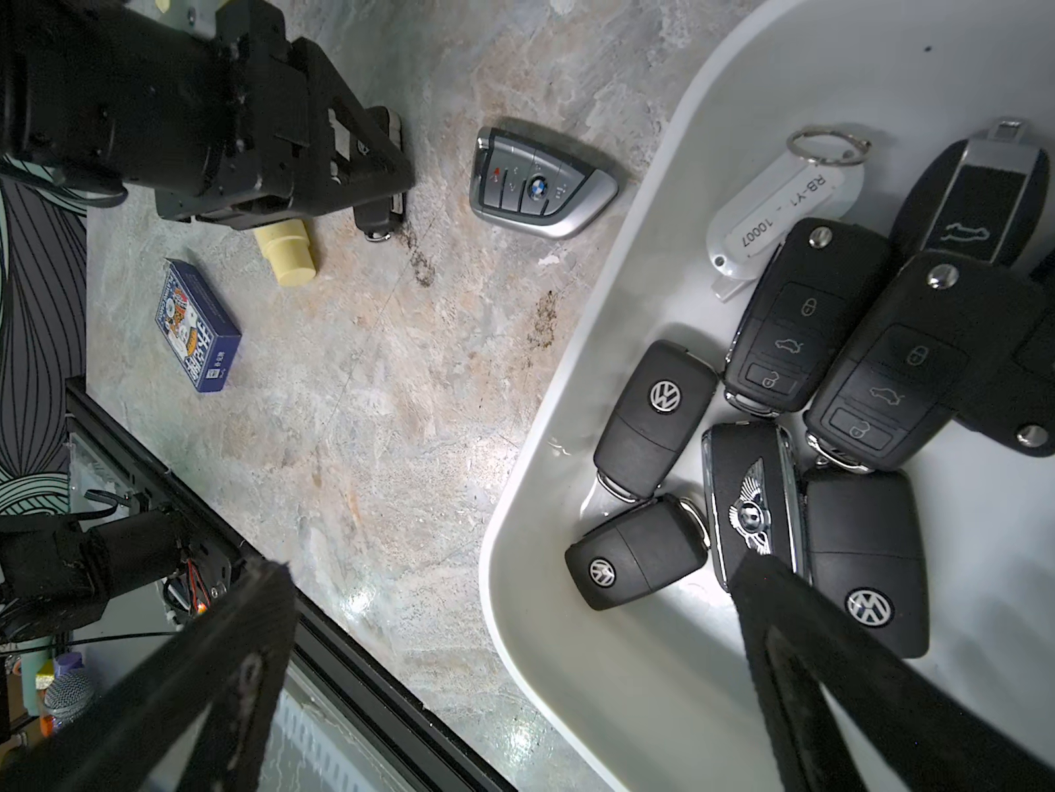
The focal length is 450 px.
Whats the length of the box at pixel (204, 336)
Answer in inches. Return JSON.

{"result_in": 3.9}

